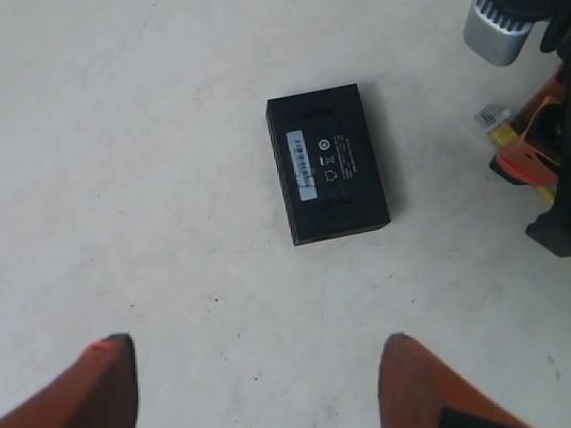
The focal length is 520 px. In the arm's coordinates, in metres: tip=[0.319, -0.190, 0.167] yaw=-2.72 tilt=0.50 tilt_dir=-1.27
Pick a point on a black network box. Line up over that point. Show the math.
Black network box: pixel (331, 185)
Going straight down, the gripper lands at: (236, 331)
Offset right in the image ≈ 0.050 m
Offset up in the image ≈ 0.080 m
Image right, in the arm's axes = (cos(yaw), sin(yaw)) = (cos(-2.72), sin(-2.72)) = (-0.912, -0.409)
Image up, in the arm's axes = (-sin(yaw), cos(yaw)) = (0.409, -0.912)
Move = offset right × image right + offset up × image up = 0.050 × (-0.912, -0.409) + 0.080 × (0.409, -0.912) = (-0.013, -0.093) m
Goal = tip + move = (0.319, -0.190) + (-0.013, -0.093) = (0.306, -0.283) m
Distance to move = √((-0.013)² + (-0.093)²) = 0.094 m
Already lined up (within 0.02 m)? 0.094 ≥ 0.02, so no
